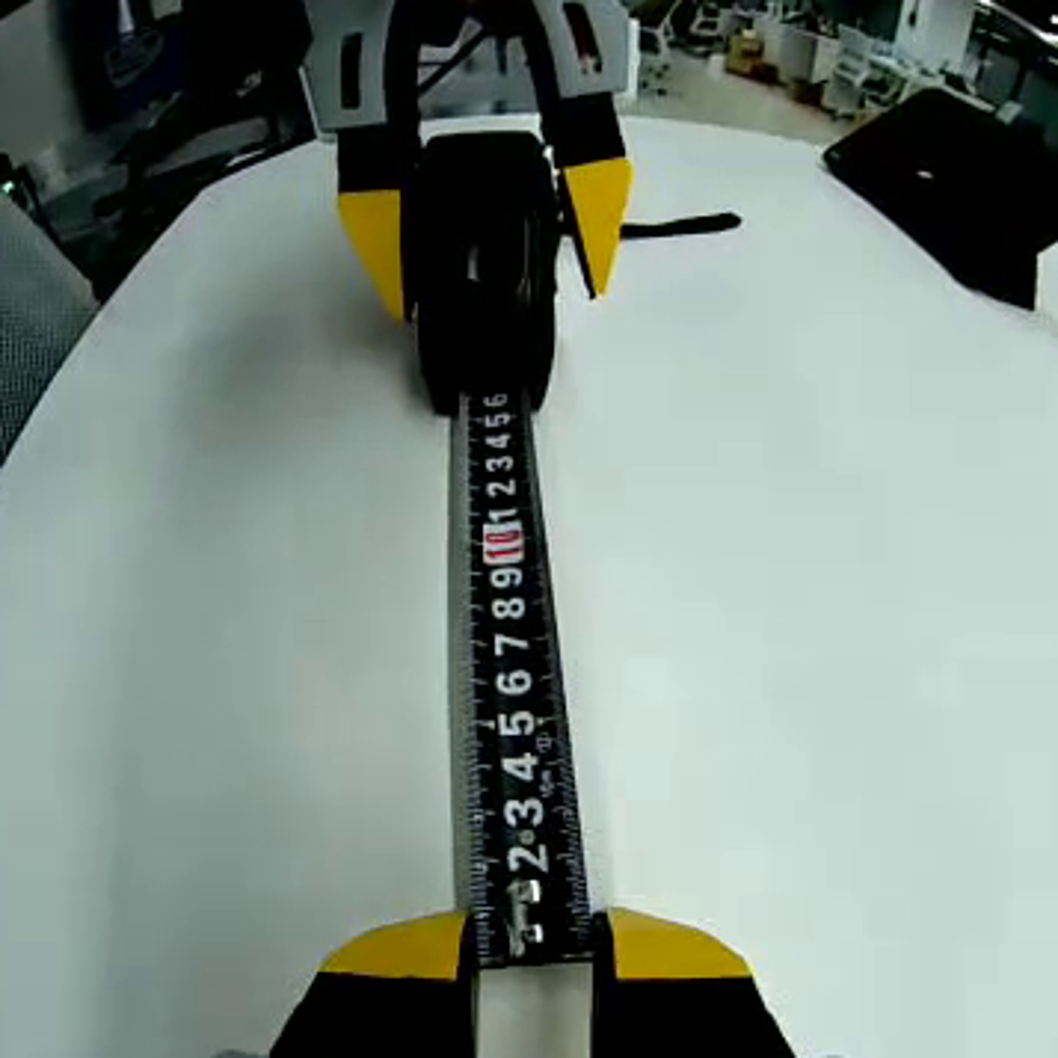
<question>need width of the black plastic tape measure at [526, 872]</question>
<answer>2.2 cm</answer>
